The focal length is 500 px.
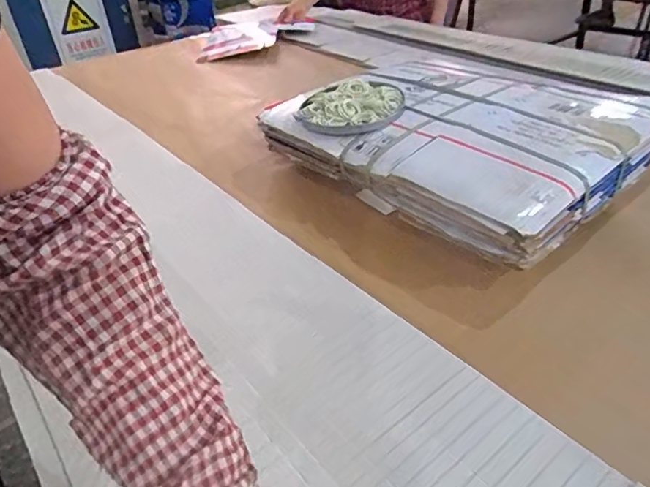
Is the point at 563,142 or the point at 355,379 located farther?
the point at 563,142

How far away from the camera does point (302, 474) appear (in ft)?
1.373

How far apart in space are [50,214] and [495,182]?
0.503m

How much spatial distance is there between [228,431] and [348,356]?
10.18 inches

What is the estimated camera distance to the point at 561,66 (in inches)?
45.71

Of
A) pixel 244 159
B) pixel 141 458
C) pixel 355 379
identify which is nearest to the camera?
pixel 141 458

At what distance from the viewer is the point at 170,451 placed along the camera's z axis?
0.922 ft

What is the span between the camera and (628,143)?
0.655 m

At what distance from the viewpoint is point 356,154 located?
28.55 inches

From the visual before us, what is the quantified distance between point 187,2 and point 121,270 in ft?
8.088

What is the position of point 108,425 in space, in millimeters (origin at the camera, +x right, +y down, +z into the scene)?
(-124, 105, 290)

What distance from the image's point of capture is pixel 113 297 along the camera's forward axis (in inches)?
11.69

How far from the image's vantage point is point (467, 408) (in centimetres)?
47.3

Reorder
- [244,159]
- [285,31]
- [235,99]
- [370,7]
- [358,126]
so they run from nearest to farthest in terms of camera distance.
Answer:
[358,126] < [244,159] < [235,99] < [285,31] < [370,7]

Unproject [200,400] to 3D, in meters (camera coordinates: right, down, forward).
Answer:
(-0.076, 0.095, 0.305)

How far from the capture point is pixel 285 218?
0.775m

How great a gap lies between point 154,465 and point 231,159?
771 mm

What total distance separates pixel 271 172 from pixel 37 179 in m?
0.656

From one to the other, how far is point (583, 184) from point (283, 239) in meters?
0.395

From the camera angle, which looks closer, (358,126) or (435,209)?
(435,209)

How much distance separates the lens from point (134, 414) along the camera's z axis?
0.934ft

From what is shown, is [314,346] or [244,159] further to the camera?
[244,159]

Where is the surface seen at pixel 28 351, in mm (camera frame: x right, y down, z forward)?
(-180, 65, 305)
